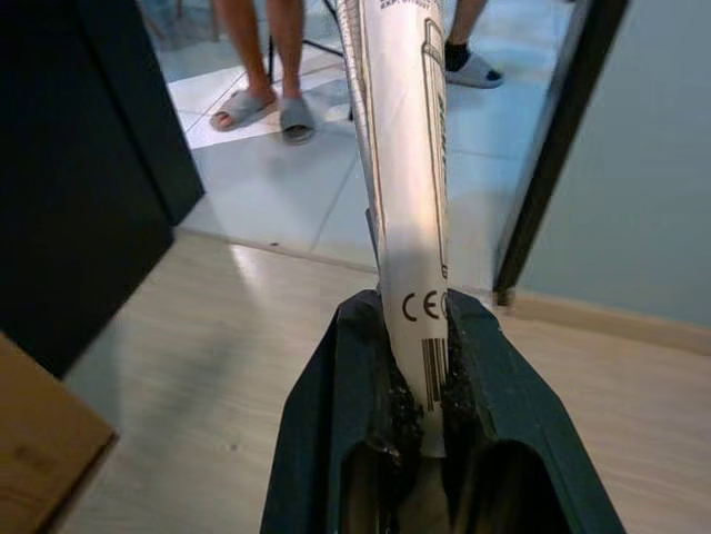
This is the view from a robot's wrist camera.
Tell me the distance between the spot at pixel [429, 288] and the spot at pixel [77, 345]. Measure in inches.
40 inches.
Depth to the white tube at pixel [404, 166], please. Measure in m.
0.07 metres.
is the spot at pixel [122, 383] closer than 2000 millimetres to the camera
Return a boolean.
True
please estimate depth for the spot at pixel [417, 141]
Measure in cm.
7 centimetres.
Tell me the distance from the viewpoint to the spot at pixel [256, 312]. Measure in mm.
947 millimetres.
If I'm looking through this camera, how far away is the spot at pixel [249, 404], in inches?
32 inches.
